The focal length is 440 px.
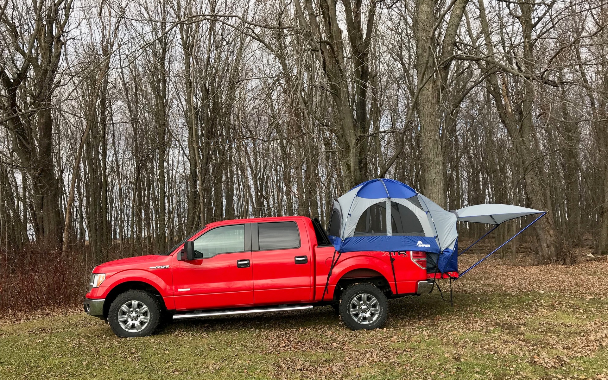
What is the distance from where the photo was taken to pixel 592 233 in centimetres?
2520

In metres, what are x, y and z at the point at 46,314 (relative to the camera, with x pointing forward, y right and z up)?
(9.95, -5.79, -2.80)

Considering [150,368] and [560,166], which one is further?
[560,166]

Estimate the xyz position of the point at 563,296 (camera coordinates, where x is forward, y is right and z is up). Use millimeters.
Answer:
(8922, 5243, -2144)

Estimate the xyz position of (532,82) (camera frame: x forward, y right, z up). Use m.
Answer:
(7.96, 4.11, 1.93)

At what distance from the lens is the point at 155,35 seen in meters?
11.9

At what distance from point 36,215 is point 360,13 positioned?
1408 centimetres

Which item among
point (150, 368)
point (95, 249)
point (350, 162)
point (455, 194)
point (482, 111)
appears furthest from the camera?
point (455, 194)

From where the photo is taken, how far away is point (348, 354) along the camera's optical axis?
230 inches

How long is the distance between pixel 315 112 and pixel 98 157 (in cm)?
1643

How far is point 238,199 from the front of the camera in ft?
78.5

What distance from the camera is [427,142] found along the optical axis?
10906 millimetres

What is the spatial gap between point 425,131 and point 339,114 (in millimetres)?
2190

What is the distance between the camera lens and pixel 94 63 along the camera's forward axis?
11875mm

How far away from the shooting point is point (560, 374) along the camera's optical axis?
488cm

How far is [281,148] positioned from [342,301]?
31.5 ft

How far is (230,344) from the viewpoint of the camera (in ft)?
21.6

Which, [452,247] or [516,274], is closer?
[452,247]

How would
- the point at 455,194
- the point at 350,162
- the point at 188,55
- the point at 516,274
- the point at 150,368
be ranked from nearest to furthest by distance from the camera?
the point at 150,368 < the point at 350,162 < the point at 516,274 < the point at 188,55 < the point at 455,194

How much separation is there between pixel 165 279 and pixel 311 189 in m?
7.53

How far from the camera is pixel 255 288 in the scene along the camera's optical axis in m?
7.05

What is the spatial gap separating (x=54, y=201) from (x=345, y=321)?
13.8 m

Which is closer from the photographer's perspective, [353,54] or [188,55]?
[353,54]
